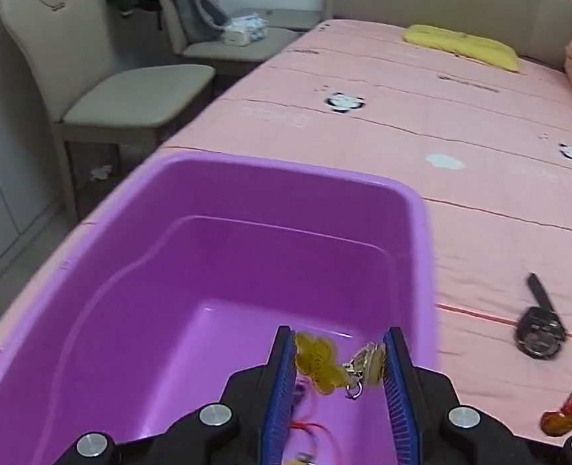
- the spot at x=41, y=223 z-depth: 131.6 cm
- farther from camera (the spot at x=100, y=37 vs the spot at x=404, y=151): The spot at x=100, y=37
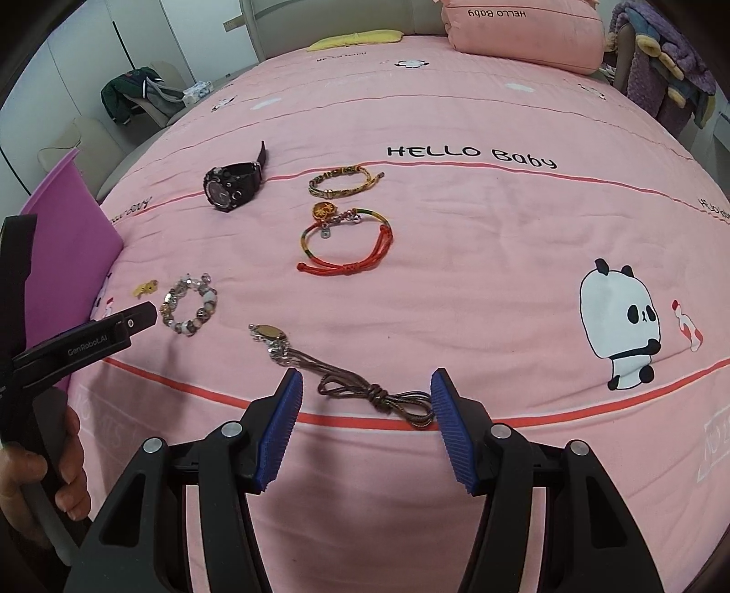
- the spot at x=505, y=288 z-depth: 16.8 cm
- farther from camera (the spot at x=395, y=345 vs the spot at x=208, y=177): The spot at x=208, y=177
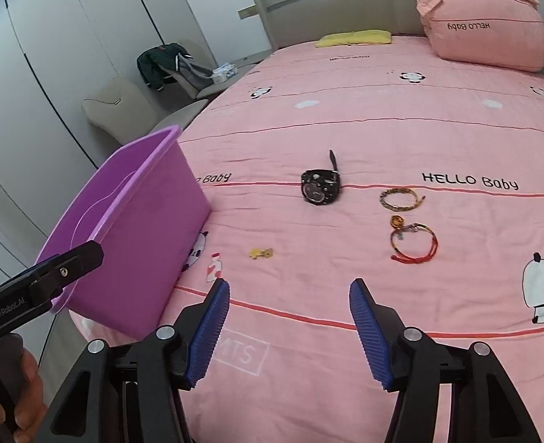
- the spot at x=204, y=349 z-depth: 8.0 cm
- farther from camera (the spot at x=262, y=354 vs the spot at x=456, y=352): The spot at x=262, y=354
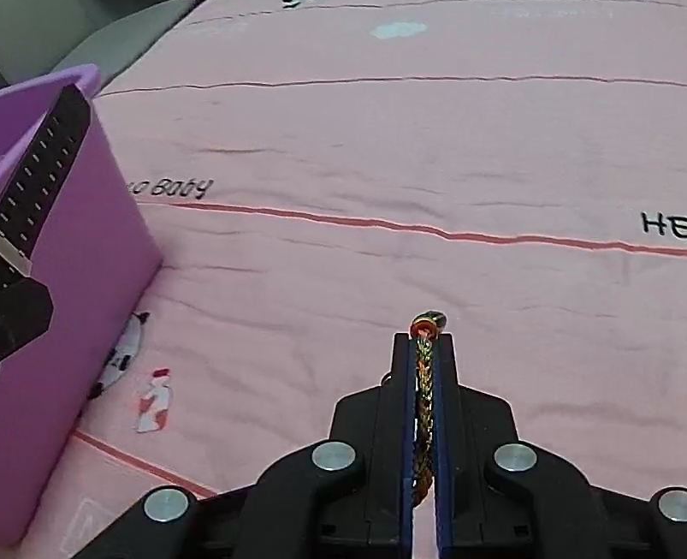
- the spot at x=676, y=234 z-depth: 33.3 cm
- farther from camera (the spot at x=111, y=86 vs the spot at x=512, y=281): The spot at x=111, y=86
